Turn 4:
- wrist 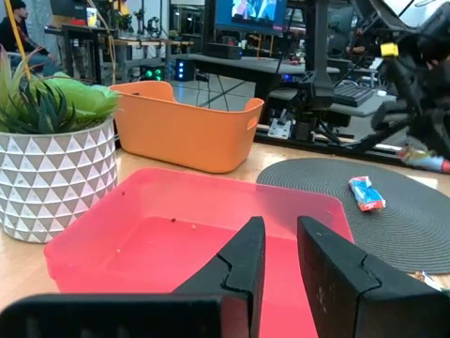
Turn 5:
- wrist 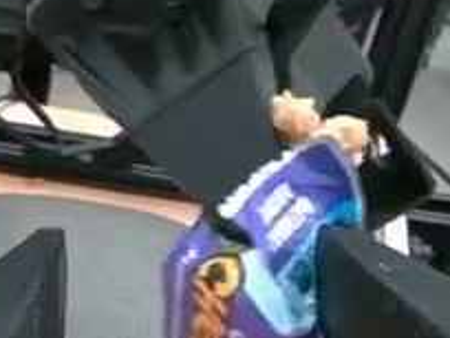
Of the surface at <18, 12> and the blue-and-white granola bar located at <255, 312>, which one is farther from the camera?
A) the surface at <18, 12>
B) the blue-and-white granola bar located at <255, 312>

A

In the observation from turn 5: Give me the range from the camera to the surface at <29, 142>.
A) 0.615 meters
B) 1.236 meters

A

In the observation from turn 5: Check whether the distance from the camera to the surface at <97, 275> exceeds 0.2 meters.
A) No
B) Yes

B

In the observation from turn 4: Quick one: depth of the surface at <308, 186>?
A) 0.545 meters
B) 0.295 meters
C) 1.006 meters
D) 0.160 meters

A

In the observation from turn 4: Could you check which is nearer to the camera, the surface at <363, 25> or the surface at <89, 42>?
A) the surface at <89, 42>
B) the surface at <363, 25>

B

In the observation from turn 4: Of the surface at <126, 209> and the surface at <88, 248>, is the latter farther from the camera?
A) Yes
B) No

B

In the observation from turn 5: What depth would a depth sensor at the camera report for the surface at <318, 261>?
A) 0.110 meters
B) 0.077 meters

A

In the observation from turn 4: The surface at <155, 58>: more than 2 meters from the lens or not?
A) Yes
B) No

A

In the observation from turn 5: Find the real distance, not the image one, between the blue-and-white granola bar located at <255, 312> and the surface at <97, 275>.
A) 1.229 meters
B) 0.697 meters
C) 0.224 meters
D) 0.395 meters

D

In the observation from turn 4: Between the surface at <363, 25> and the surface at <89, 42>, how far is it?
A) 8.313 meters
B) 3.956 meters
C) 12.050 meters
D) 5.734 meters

B

